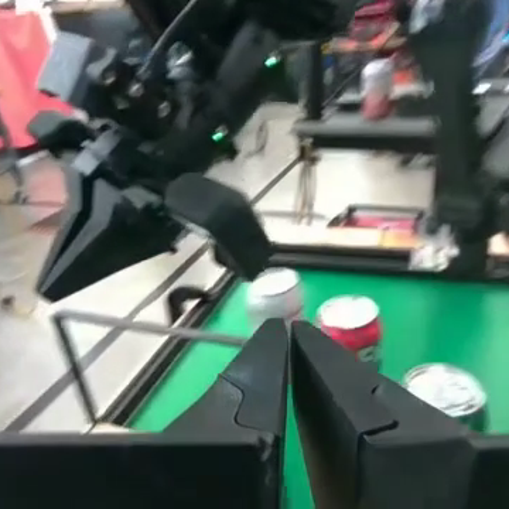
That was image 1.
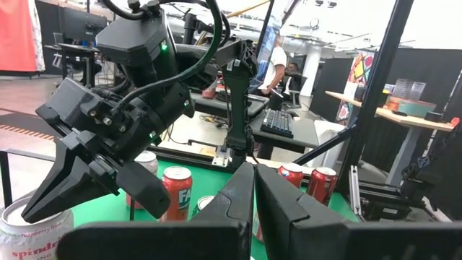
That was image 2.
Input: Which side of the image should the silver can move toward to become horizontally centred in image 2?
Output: right
